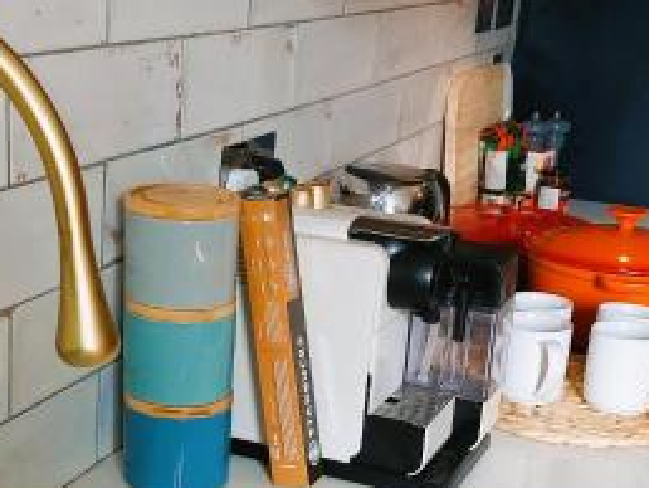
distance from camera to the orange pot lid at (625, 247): 250.2 centimeters
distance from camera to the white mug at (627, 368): 226.6 centimeters
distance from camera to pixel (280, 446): 206.2 centimeters
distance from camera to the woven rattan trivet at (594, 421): 227.2 centimeters
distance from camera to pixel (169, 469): 202.0 centimeters
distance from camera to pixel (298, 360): 203.4 centimeters
